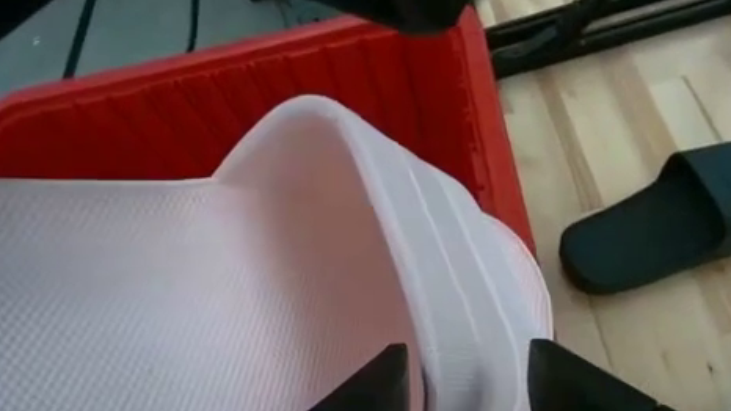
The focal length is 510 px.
the black slide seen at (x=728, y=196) horizontal side vs hand = right
gripper advance to level with the black slide (centimetres) = 33.2
